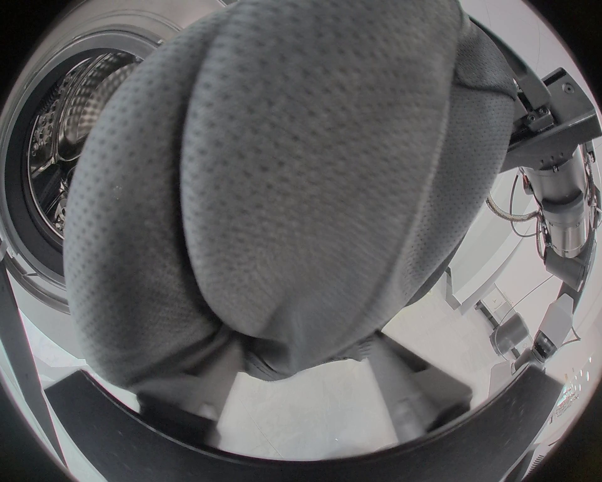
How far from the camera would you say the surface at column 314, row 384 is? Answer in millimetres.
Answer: 419 mm, roughly.
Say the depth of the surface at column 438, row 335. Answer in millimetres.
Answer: 788 mm, roughly.
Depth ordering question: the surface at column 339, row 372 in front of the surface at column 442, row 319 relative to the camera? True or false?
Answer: True.
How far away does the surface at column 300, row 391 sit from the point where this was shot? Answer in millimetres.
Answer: Roughly 388 mm.
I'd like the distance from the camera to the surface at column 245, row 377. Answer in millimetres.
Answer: It's about 370 mm away.
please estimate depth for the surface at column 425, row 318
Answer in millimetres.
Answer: About 890 mm.
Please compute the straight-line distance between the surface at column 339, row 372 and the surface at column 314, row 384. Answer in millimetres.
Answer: Roughly 109 mm in a straight line.
